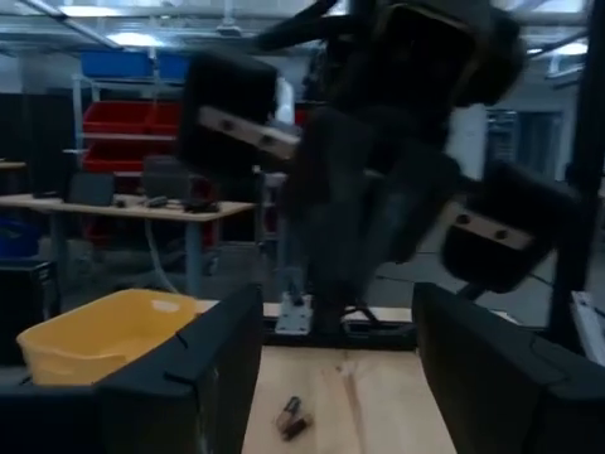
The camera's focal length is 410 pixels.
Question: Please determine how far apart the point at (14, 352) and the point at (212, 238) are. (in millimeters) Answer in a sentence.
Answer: In the real scene, the point at (14, 352) and the point at (212, 238) are separated by 1751mm, point to point.

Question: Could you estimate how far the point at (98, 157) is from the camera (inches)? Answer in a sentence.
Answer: The estimated depth of the point at (98, 157) from the camera is 134.5in.

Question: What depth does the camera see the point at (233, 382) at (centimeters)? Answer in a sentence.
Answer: The range from the camera to the point at (233, 382) is 7.6cm.

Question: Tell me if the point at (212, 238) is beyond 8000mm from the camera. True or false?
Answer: false

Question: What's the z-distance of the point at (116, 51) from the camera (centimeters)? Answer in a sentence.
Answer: The point at (116, 51) sits 340.1cm from the camera.

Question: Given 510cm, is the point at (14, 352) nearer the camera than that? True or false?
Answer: true

